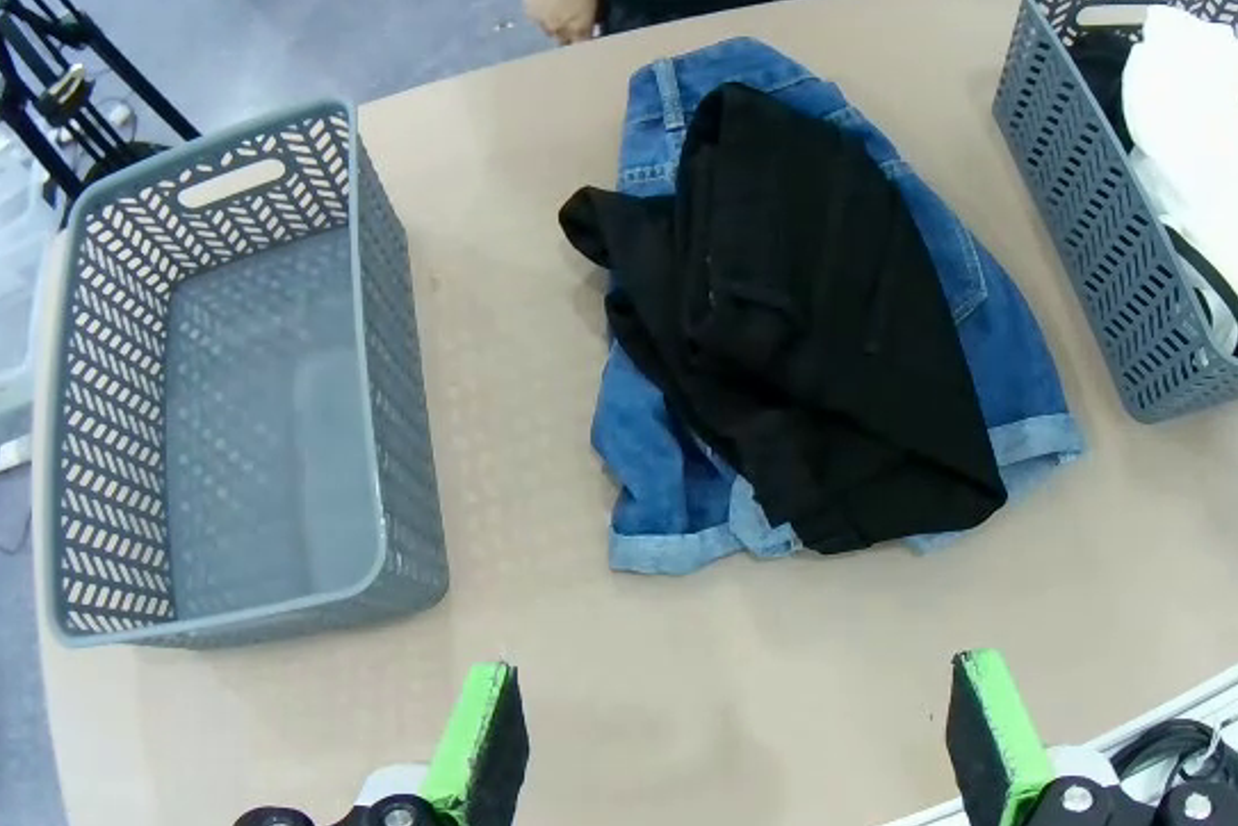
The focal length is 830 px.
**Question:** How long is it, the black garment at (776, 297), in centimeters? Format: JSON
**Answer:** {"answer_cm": 26.6}

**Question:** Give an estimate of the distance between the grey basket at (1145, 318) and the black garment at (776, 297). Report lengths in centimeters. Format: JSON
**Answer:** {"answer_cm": 22.9}

